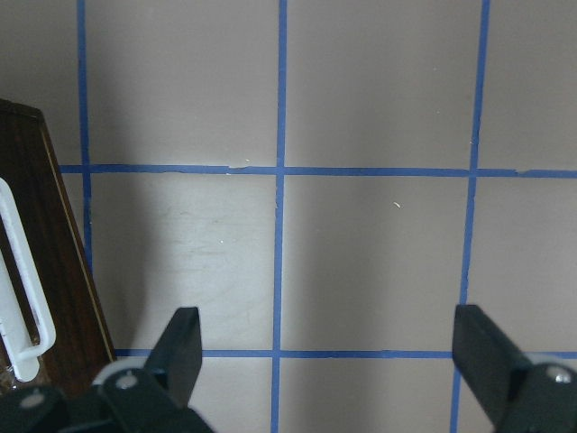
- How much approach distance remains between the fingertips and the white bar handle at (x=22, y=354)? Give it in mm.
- 171 millimetres
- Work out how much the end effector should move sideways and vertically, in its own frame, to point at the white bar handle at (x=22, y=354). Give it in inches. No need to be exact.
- left 10 inches, down 5 inches
